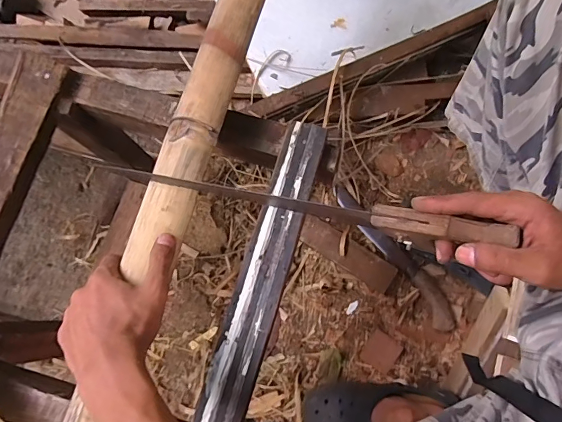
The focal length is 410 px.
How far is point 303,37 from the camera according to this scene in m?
0.829

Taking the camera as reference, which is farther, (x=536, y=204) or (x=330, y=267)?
(x=330, y=267)

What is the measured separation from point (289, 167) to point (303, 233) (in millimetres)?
340

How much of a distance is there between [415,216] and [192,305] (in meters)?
0.587

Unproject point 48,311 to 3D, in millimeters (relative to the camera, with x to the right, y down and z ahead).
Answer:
(-444, 193, 824)

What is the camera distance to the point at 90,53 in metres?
0.872

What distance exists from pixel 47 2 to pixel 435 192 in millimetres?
967

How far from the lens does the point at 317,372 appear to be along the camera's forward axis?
773mm

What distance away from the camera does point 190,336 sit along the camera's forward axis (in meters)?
0.804

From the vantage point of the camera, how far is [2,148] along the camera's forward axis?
51.5cm

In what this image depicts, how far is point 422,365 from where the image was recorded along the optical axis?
30.03 inches

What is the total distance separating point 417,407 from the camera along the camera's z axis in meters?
0.614

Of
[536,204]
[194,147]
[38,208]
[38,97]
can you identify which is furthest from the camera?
[38,208]

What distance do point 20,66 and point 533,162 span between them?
0.620 m

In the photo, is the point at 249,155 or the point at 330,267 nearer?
the point at 249,155

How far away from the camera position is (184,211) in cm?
43.7

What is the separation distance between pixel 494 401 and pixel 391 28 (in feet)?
2.364

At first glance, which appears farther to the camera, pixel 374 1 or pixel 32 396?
pixel 374 1

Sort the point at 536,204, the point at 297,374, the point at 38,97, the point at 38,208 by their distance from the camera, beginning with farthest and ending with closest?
1. the point at 38,208
2. the point at 297,374
3. the point at 38,97
4. the point at 536,204

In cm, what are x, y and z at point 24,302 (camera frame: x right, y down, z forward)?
(-49.5, 17.9, 83.7)

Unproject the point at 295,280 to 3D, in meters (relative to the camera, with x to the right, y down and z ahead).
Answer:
(0.031, 0.140, 0.821)

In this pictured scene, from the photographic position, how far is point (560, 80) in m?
0.355

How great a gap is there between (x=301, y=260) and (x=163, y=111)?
0.420 metres
